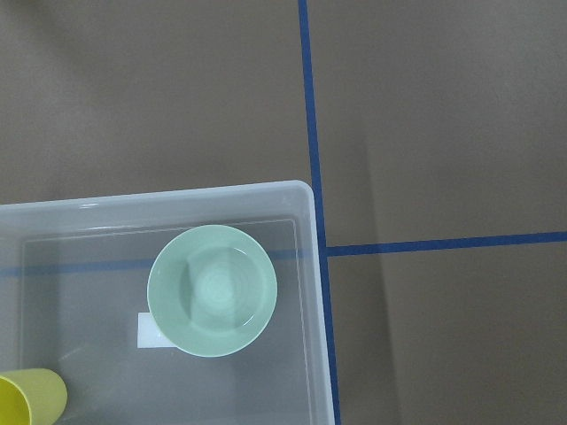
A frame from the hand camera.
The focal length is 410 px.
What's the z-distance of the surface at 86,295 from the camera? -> 42.4 centimeters
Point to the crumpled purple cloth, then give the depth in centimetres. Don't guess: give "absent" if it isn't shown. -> absent
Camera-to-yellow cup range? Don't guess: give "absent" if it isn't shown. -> 34.1 centimeters
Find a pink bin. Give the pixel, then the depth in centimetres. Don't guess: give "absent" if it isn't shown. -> absent
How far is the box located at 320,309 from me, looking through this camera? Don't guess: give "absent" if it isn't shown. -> 32.4 centimeters
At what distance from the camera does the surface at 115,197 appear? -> 33.5 centimeters
